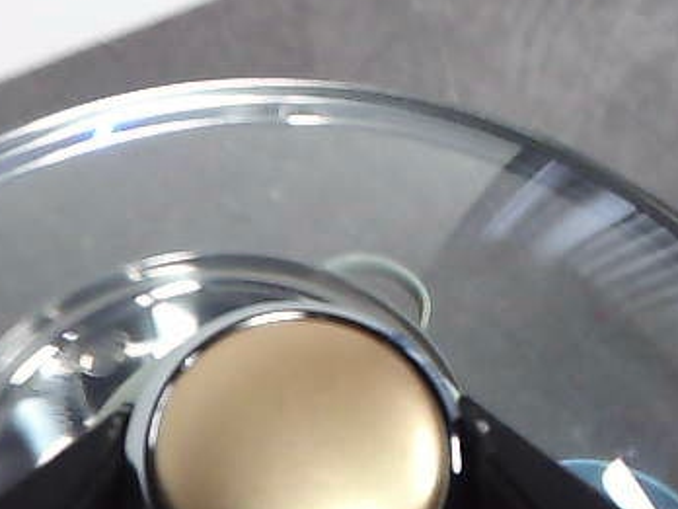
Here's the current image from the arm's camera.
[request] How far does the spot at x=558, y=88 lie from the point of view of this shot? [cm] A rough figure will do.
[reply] 82
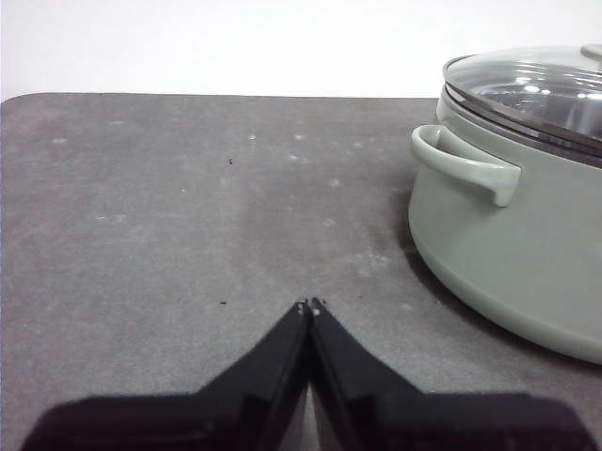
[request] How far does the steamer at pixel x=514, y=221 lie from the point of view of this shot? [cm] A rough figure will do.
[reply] 24
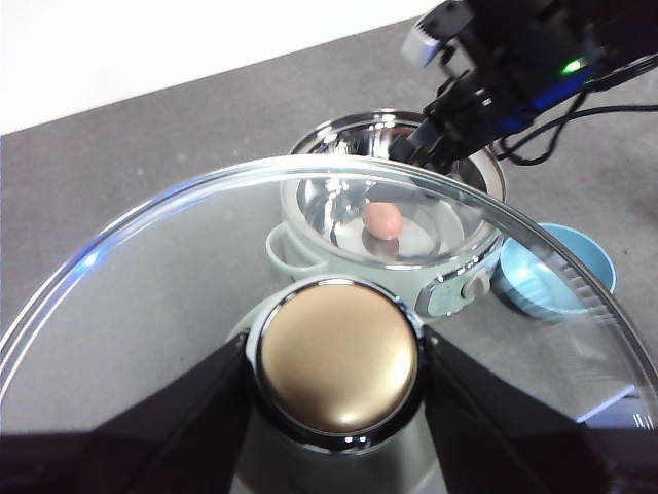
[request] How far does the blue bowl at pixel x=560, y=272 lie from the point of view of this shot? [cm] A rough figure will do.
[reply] 17
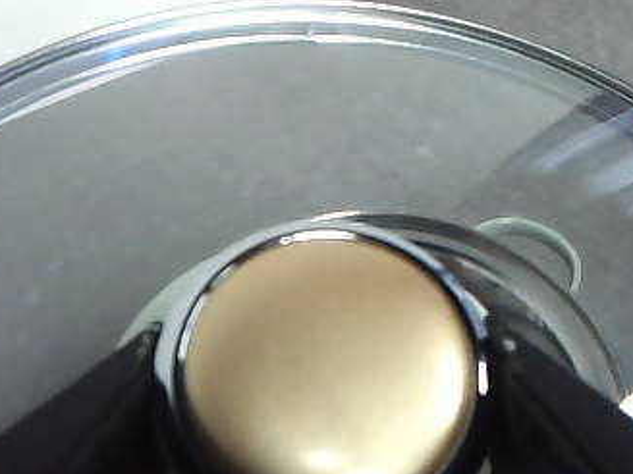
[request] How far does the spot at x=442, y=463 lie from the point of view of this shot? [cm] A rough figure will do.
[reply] 10
